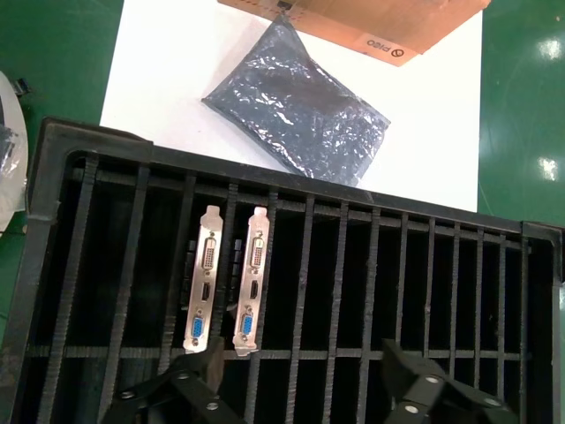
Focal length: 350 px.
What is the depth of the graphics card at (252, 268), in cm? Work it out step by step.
Actual span ≈ 13.0 cm
Edges: (244, 356), (259, 207)
Span in the image = √((259 − 244)² + (356 − 207)²) = 150 px
Depth = focal length × actual span / span in the image = 350 × 13.0 / 150 = 30.3 cm
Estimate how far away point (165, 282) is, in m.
0.301
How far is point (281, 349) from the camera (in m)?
0.320
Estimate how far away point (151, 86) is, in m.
0.420
